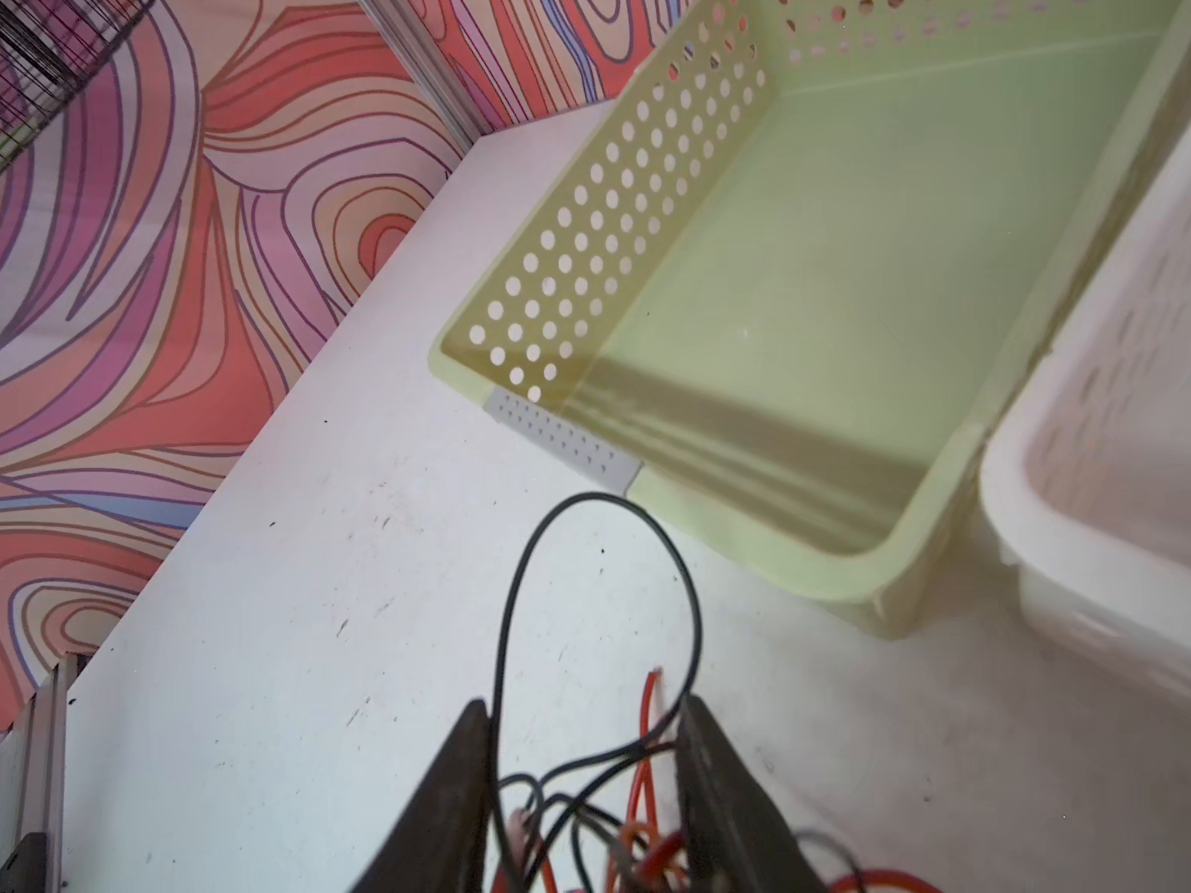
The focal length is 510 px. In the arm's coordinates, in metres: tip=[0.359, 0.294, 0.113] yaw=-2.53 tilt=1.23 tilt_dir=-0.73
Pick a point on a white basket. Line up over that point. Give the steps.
White basket: pixel (1164, 457)
Where the gripper would land: (740, 792)
Offset right in the picture ≈ 0.139 m
Offset up in the picture ≈ 0.065 m
Picture right, in the arm's axes = (cos(yaw), sin(yaw)) = (cos(-2.53), sin(-2.53)) = (-0.819, -0.574)
Picture up, in the arm's axes = (-sin(yaw), cos(yaw)) = (0.574, -0.819)
Move = offset right × picture right + offset up × picture up = 0.139 × (-0.819, -0.574) + 0.065 × (0.574, -0.819) = (-0.077, -0.133) m
New position = tip + move = (0.359, 0.294) + (-0.077, -0.133) = (0.282, 0.161) m
Length of the move = √((-0.077)² + (-0.133)²) = 0.154 m
Lined up to begin with (within 0.02 m)? 0.154 ≥ 0.02, so no
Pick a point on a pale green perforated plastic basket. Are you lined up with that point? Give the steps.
Pale green perforated plastic basket: pixel (781, 288)
Where the gripper would land: (740, 792)
Offset right in the picture ≈ 0.064 m
Offset up in the picture ≈ 0.190 m
Picture right, in the arm's axes = (cos(yaw), sin(yaw)) = (cos(-2.53), sin(-2.53)) = (-0.819, -0.574)
Picture up, in the arm's axes = (-sin(yaw), cos(yaw)) = (0.574, -0.819)
Move = offset right × picture right + offset up × picture up = 0.064 × (-0.819, -0.574) + 0.190 × (0.574, -0.819) = (0.057, -0.192) m
New position = tip + move = (0.359, 0.294) + (0.057, -0.192) = (0.416, 0.102) m
Length of the move = √(0.057² + (-0.192)²) = 0.200 m
Lined up (within 0.02 m)? 0.200 ≥ 0.02, so no
